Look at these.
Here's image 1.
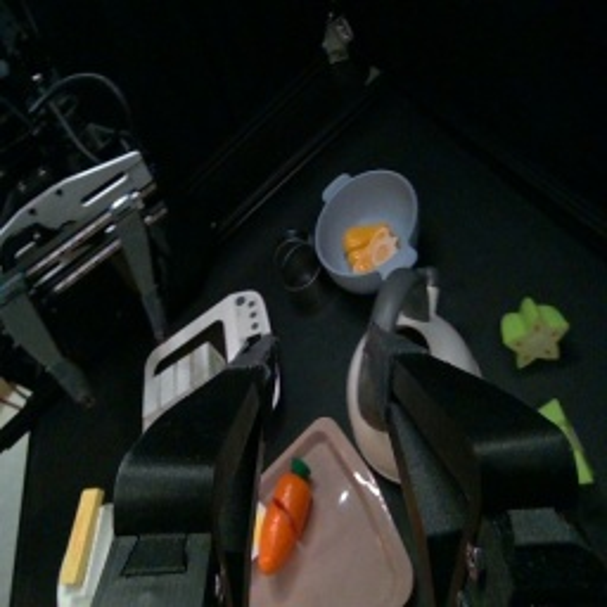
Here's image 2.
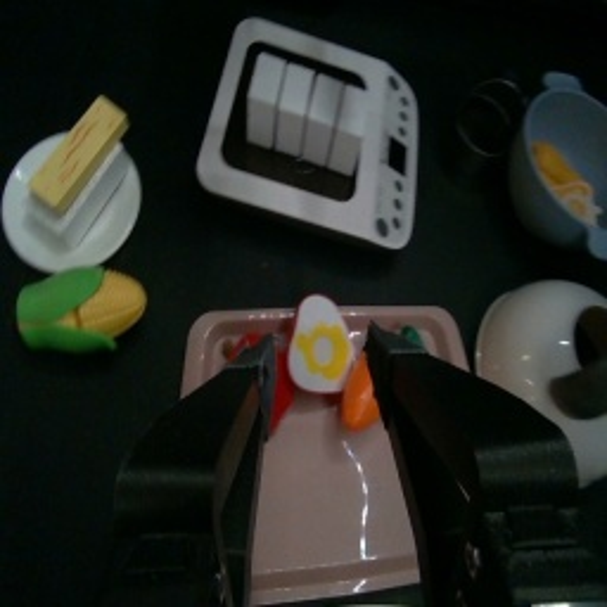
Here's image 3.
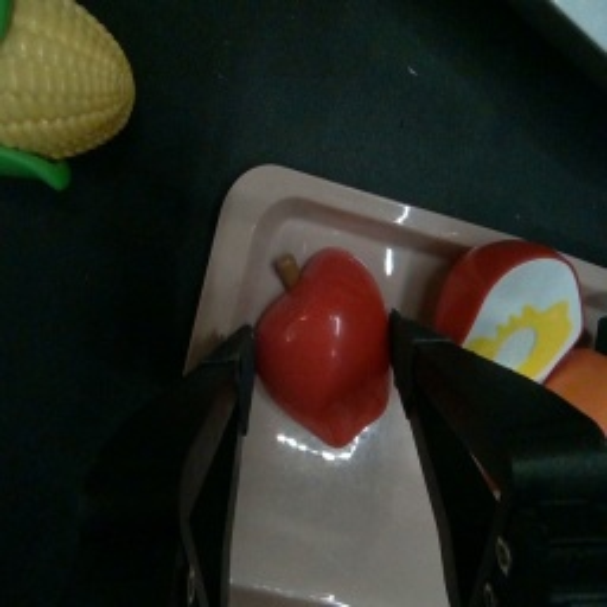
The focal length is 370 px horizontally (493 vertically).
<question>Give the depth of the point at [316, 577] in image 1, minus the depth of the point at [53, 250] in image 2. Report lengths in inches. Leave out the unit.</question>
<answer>1.7</answer>
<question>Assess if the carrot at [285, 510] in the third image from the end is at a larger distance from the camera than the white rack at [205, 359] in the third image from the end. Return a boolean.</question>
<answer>False</answer>
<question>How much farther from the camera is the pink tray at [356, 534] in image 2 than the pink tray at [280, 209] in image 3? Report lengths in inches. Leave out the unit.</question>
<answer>4.9</answer>
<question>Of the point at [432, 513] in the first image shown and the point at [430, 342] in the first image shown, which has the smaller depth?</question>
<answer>point at [432, 513] in the first image shown</answer>
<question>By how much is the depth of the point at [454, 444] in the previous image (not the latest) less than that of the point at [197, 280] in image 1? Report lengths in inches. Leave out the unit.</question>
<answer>19.1</answer>
